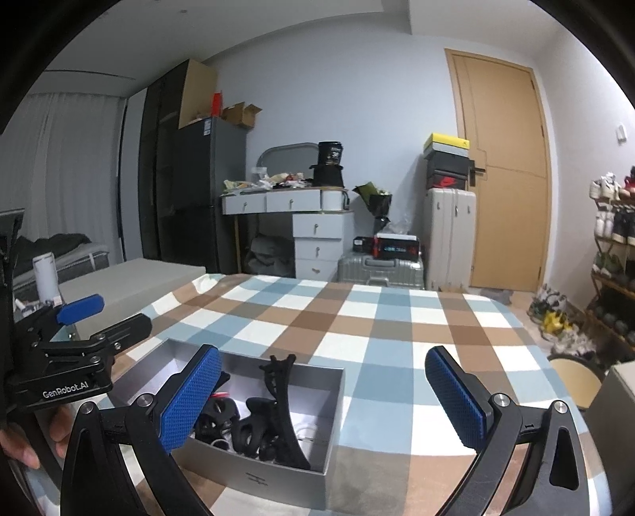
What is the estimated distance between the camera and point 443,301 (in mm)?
461

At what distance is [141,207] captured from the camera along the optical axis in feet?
6.914

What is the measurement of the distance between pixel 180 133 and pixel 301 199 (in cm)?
140.6

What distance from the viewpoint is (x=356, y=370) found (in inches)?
10.69

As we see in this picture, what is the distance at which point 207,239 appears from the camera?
1.826m

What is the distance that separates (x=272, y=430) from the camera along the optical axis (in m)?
0.154

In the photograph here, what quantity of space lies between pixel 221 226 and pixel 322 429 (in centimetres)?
192.0

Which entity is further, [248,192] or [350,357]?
[248,192]

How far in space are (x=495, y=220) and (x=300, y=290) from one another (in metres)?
1.830

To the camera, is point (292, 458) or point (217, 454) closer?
point (217, 454)

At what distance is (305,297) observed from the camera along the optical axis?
492 millimetres

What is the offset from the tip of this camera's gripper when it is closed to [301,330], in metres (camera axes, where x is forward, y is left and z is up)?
(0.237, 0.037, -0.047)

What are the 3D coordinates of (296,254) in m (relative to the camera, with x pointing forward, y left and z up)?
(1.670, 0.196, 0.150)

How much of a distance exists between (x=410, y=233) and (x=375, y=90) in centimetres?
124.8

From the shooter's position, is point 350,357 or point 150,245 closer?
point 350,357

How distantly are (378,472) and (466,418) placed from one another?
0.129 meters

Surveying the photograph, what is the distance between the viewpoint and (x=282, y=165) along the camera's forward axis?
1919 millimetres

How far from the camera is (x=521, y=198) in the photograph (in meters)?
1.446

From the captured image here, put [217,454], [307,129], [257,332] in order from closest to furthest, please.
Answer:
1. [217,454]
2. [257,332]
3. [307,129]

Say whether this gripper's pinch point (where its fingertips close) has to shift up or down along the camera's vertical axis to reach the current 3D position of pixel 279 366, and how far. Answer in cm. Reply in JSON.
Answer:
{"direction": "down", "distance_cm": 3.3}

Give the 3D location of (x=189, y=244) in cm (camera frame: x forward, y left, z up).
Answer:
(192.1, 119.9, 28.1)

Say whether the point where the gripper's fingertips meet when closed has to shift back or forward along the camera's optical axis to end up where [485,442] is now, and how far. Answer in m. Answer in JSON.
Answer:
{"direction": "back", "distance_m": 0.084}

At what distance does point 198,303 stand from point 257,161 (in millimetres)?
1936

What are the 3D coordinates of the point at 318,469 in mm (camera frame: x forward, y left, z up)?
(142, 5, -146)

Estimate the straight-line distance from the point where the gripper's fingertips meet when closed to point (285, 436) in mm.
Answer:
81

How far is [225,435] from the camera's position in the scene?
158mm

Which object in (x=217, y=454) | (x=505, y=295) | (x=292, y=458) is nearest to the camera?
(x=217, y=454)
